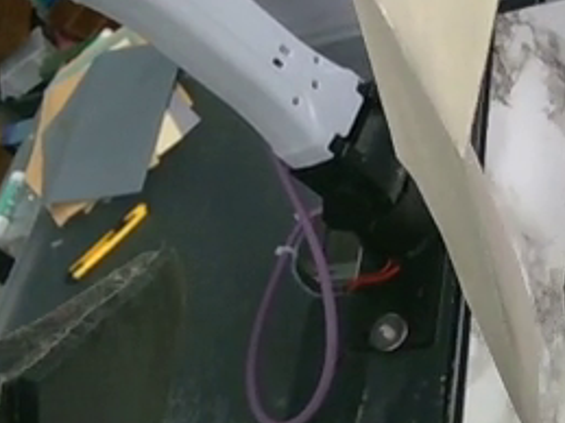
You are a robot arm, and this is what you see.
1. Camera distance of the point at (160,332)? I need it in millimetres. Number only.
141
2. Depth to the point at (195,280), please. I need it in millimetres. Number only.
787
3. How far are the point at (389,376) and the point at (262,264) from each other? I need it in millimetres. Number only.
175
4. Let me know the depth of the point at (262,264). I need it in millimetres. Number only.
753
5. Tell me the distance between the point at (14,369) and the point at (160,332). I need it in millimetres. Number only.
44
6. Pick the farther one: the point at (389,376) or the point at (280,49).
point at (389,376)
